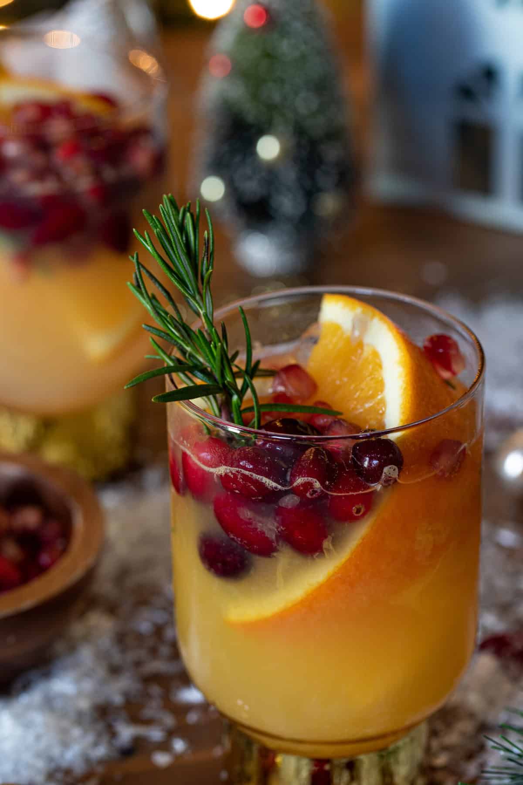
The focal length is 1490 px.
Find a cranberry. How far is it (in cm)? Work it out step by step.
Pixel: (253, 472)
Edge pixels: (222, 474), (285, 472)
Apparent size = √((285 - 222)² + (474 - 472)²) = 63 px
Physical size ≈ 1.5 cm
Distance = focal length × physical size / apparent size = 1490 × 1.5 / 63 = 35.5 cm
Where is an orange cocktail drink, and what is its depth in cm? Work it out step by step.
Pixel: (334, 524)
Edge pixels: (303, 753), (365, 292)
Apparent size = √((365 - 303)² + (753 - 292)²) = 465 px
Physical size ≈ 11.6 cm
Distance = focal length × physical size / apparent size = 1490 × 11.6 / 465 = 37.2 cm
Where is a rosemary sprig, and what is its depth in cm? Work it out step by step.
Pixel: (206, 339)
Edge pixels: (145, 210), (238, 424)
Apparent size = √((238 - 145)² + (424 - 210)²) = 233 px
Physical size ≈ 5.9 cm
Distance = focal length × physical size / apparent size = 1490 × 5.9 / 233 = 37.7 cm
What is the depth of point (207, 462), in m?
0.362
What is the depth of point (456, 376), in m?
0.394
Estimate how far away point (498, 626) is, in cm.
48.5
